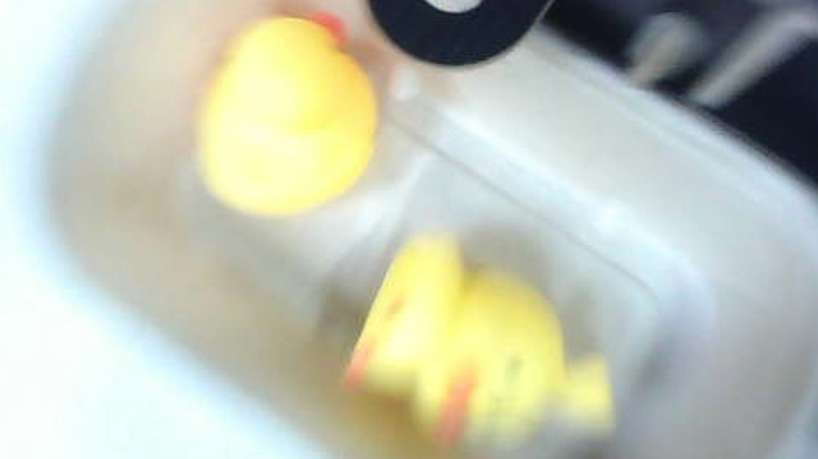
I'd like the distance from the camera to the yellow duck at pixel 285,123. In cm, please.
19.0 cm
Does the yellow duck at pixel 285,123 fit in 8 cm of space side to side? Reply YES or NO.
YES
